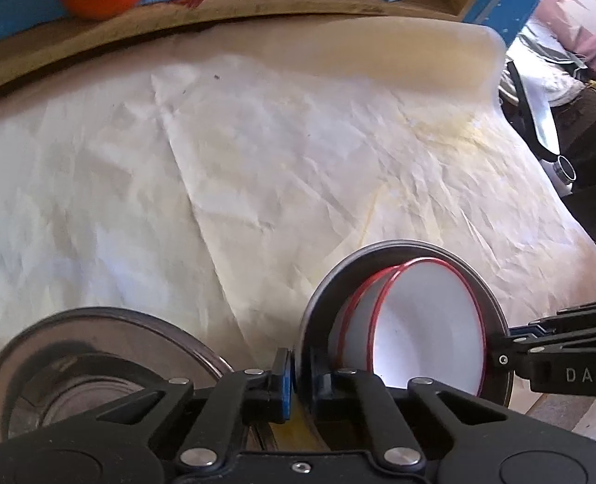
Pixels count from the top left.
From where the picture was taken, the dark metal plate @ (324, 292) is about 147 mm away.
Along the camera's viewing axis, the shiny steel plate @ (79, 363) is 140 mm out.
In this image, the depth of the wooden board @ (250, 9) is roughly 218 mm.
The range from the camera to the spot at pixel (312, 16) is 256 mm.
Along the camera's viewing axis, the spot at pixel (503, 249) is 251 mm out.
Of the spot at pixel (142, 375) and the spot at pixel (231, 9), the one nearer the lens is the spot at pixel (142, 375).
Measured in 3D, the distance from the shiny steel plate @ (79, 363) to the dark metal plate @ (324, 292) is 126 mm.
